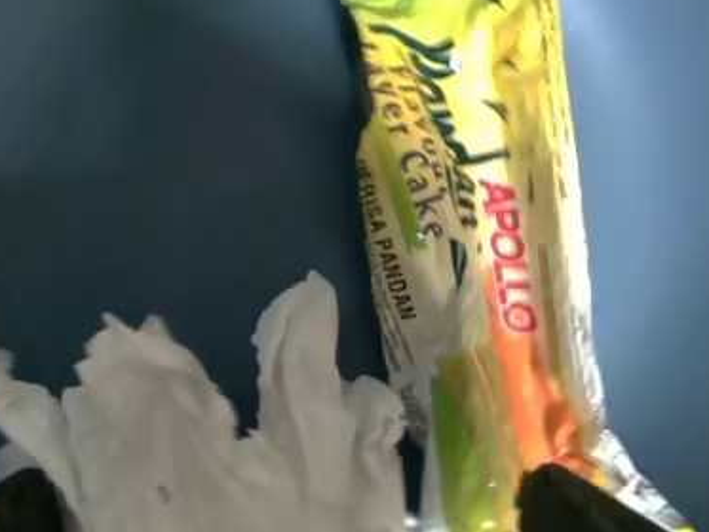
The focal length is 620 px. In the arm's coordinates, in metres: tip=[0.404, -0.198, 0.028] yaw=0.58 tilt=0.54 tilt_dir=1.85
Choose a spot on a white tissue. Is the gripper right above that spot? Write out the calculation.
White tissue: pixel (234, 531)
Spot straight below the gripper: (276, 499)
Gap right in the picture ≈ -0.007 m
Gap up in the picture ≈ -0.005 m
Picture right, in the arm's axes = (cos(yaw), sin(yaw)) = (cos(0.58), sin(0.58)) = (0.836, 0.548)
Picture up, in the arm's axes = (-sin(yaw), cos(yaw)) = (-0.548, 0.836)
Move = gap right × picture right + gap up × picture up = -0.007 × (0.836, 0.548) + (-0.005) × (-0.548, 0.836) = (-0.003, -0.008) m
Target = tip + move = (0.404, -0.198) + (-0.003, -0.008) = (0.401, -0.206) m
Distance to move = √((-0.003)² + (-0.008)²) = 0.009 m
Lined up (within 0.02 m)? 0.009 < 0.02, so yes
